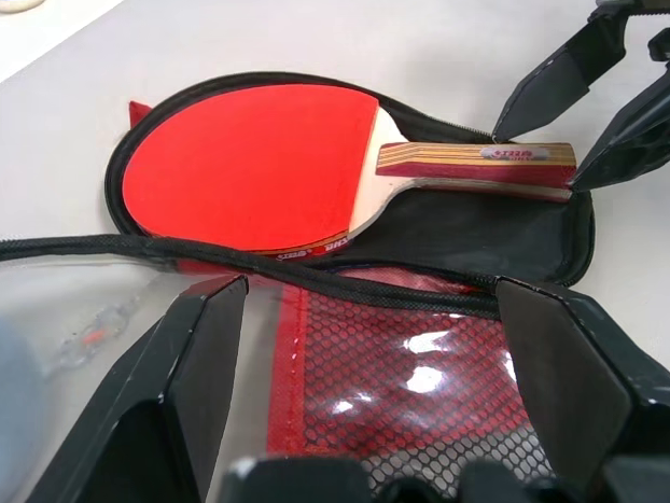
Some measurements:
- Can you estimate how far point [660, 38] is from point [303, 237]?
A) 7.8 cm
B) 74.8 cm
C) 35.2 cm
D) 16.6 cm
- D
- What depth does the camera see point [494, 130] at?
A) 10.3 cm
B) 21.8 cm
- B
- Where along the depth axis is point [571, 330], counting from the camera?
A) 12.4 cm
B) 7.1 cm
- B
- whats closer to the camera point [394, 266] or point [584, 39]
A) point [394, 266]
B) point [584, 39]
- A
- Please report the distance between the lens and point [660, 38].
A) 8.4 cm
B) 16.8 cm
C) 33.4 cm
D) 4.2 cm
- B
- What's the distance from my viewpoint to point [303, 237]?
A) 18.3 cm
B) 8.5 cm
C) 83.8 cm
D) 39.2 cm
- A
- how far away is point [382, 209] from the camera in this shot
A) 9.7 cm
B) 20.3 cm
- B
